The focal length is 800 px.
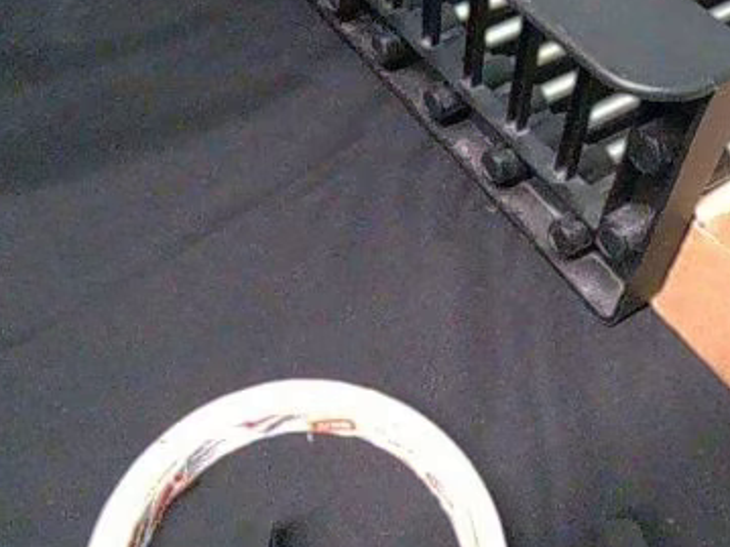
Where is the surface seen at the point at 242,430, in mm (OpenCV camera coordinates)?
(-29, 38, 195)

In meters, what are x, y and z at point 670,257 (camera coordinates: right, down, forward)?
(0.078, -0.004, 0.201)

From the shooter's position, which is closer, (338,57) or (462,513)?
(462,513)

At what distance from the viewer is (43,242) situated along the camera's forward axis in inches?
9.57

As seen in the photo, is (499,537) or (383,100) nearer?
(499,537)

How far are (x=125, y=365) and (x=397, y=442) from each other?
0.08m

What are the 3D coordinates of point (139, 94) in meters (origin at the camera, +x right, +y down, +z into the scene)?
(-0.077, -0.061, 0.281)

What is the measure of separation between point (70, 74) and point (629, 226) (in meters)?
0.20

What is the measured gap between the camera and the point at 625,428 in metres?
0.20

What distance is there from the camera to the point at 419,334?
218 mm

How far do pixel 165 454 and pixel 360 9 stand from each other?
0.585 ft

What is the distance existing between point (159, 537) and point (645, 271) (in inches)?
5.33

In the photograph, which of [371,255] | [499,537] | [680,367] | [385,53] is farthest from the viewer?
[385,53]

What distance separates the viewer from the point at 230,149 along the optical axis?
263mm

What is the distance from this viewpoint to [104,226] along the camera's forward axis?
24.5cm

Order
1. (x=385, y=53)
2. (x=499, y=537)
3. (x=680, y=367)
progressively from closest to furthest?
(x=499, y=537) < (x=680, y=367) < (x=385, y=53)

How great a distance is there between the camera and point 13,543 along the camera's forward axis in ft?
0.62

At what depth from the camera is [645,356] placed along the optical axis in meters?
0.21

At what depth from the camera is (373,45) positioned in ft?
0.92

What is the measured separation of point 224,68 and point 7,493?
160 millimetres

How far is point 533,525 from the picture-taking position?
0.605 ft

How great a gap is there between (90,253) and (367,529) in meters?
0.12

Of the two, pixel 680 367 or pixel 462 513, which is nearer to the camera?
pixel 462 513
